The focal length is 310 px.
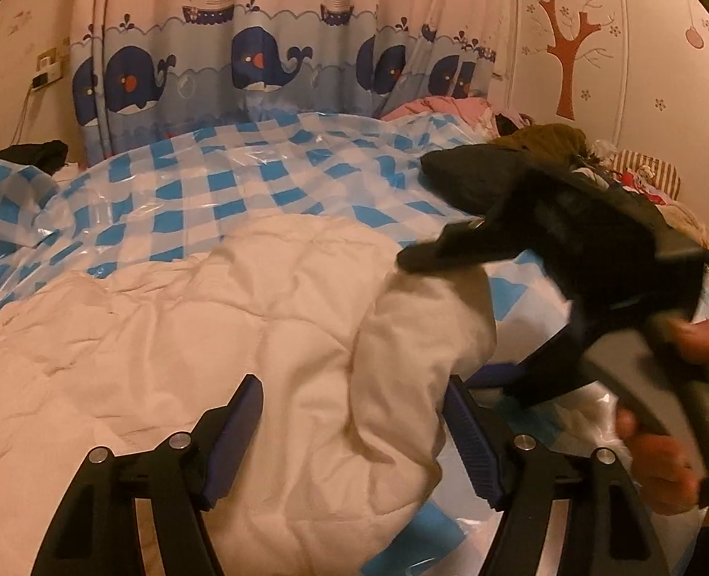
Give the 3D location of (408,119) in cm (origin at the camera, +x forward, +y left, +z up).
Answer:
(97.5, -19.6, 60.4)

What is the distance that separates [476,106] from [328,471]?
4.683 feet

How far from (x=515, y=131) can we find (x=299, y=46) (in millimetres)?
951

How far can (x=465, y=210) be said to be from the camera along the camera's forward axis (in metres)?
0.582

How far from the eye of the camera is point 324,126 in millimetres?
738

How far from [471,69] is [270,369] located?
4.975 feet

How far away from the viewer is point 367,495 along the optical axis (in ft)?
0.330

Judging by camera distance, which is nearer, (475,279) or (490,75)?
(475,279)

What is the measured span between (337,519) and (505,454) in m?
0.067

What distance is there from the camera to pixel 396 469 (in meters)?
0.107

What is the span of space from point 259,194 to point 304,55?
62.0cm

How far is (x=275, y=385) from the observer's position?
5.15 inches

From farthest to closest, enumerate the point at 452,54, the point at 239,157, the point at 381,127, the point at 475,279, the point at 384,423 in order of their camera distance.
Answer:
the point at 452,54 > the point at 381,127 > the point at 239,157 > the point at 475,279 > the point at 384,423

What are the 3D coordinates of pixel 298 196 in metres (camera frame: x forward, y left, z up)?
(0.539, 0.102, 0.168)

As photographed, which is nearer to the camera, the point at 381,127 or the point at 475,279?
the point at 475,279

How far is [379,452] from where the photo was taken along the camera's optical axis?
0.112 meters

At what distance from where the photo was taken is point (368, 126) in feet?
2.611

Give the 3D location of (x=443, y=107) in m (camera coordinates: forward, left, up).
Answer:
(1.081, -0.371, 0.751)

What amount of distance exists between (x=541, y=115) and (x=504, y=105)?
210 millimetres

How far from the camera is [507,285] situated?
0.324 meters

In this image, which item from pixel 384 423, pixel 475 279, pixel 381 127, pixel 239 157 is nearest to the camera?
pixel 384 423

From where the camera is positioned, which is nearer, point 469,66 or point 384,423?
point 384,423

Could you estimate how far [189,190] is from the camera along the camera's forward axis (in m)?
0.531
